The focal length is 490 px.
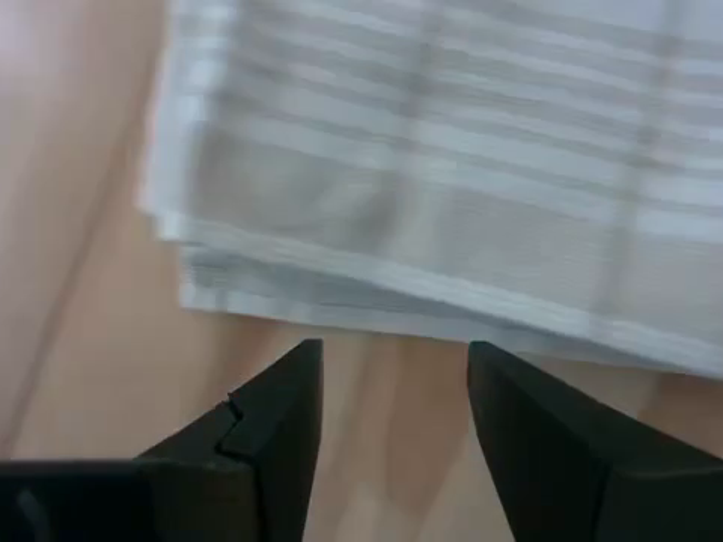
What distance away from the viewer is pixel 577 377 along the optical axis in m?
0.151

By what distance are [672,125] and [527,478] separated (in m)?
0.102

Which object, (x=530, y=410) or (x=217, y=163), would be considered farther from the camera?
(x=217, y=163)

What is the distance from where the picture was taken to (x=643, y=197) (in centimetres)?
12.7

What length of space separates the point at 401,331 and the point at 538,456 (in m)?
0.080

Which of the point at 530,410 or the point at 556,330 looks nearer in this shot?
the point at 530,410

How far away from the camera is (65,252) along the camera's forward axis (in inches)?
6.60

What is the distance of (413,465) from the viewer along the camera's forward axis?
159mm

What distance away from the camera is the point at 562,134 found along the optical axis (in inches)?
5.16

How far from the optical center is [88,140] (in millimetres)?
165

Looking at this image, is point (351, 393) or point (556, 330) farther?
point (351, 393)

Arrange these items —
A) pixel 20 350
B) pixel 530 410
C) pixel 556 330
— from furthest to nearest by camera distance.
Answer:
pixel 20 350, pixel 556 330, pixel 530 410

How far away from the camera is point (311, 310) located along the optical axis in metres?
0.156

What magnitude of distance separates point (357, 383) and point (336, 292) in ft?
0.103

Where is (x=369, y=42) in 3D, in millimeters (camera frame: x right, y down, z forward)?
(2, -61, 131)

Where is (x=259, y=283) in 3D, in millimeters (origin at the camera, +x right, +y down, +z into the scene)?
(-33, 4, 157)

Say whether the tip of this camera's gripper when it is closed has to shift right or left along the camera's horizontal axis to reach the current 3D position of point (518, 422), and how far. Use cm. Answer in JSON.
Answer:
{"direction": "right", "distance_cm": 1.8}

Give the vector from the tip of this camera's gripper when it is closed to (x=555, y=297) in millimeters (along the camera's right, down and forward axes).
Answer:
(43, -13, 18)

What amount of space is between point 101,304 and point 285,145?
0.090 meters

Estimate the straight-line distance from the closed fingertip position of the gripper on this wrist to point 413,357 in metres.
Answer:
0.049

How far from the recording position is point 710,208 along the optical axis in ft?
0.404

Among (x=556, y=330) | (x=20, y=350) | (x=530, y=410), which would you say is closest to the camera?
(x=530, y=410)

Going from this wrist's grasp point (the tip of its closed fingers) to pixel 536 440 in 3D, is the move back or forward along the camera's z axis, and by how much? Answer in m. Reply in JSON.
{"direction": "back", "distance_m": 0.035}

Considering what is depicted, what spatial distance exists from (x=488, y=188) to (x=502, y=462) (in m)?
0.074

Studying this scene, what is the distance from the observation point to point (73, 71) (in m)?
0.165

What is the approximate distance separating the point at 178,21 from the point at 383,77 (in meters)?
0.060

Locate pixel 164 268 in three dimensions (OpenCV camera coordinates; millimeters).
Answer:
(-67, -1, 164)
